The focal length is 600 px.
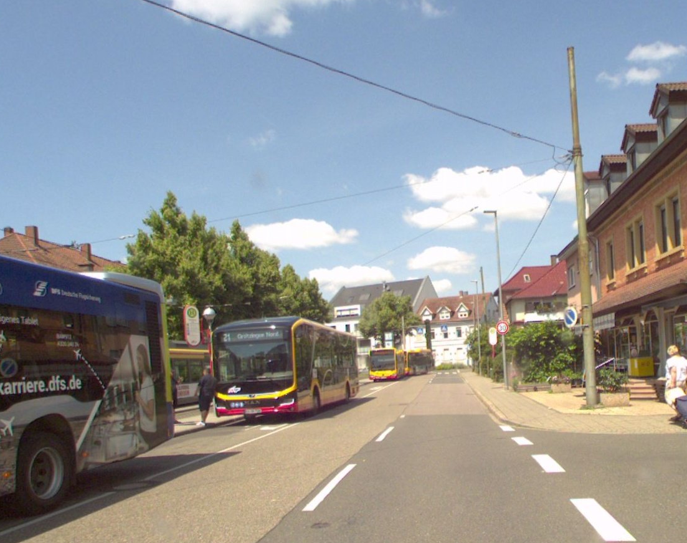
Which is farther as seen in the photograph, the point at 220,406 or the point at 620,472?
the point at 220,406

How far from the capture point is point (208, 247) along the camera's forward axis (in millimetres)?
48160

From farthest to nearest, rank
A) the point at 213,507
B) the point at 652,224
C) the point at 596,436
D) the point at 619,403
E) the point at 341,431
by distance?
1. the point at 652,224
2. the point at 619,403
3. the point at 341,431
4. the point at 596,436
5. the point at 213,507

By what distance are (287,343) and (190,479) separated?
32.2 feet

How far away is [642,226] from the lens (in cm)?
2194

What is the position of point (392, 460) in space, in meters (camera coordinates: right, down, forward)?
(0.79, 2.92, 9.15)

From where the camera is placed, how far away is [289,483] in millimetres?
7857

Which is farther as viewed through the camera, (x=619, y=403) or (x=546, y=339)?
(x=546, y=339)

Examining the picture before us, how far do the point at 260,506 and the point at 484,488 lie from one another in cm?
256

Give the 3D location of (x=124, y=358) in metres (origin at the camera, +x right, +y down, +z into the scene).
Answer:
(-3.13, 1.29, 9.32)

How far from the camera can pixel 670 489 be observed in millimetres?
5959

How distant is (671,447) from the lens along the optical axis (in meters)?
8.64

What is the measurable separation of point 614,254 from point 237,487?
21.8 m

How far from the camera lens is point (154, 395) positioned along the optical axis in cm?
998

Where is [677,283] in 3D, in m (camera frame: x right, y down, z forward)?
(8.22, 0.25, 13.93)

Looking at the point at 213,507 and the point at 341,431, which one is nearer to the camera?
the point at 213,507

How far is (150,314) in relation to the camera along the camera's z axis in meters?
10.4

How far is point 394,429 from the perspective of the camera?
14.0 m

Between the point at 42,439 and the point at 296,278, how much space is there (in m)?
69.3

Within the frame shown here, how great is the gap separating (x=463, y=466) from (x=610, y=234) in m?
20.7

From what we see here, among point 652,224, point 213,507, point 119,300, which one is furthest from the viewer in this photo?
point 652,224

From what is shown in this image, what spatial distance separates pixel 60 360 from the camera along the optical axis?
9.26 metres

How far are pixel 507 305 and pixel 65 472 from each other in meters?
59.1
